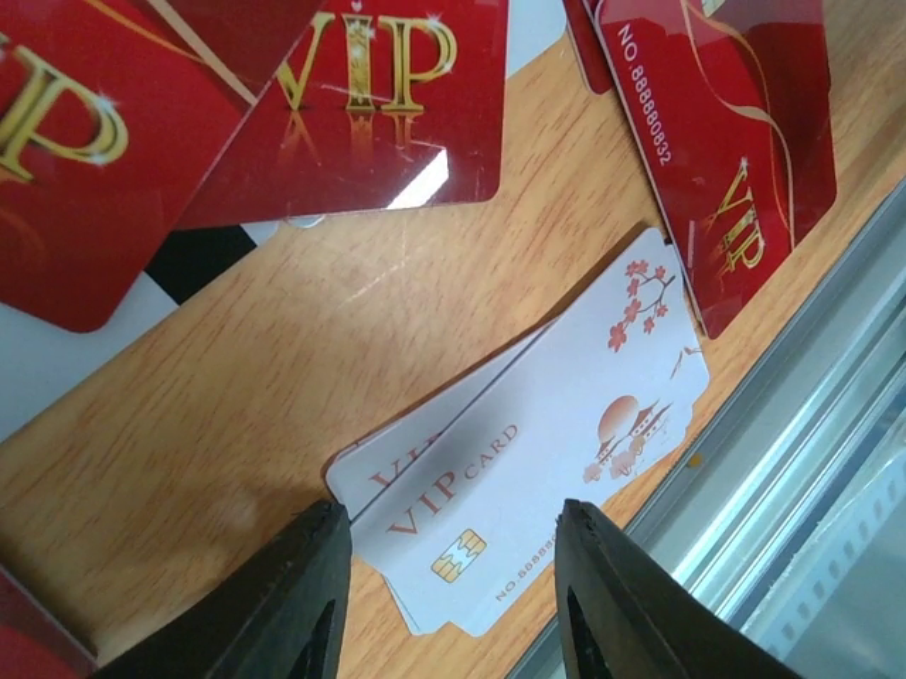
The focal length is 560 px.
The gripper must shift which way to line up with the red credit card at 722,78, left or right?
right
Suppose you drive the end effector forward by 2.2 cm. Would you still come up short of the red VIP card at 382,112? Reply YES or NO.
NO
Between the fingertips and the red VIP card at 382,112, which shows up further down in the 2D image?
the fingertips
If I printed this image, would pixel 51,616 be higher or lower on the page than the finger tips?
lower
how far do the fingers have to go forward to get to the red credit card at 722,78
4.7 cm
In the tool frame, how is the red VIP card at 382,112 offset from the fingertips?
1.0 cm left, 6.7 cm up, 1.0 cm forward
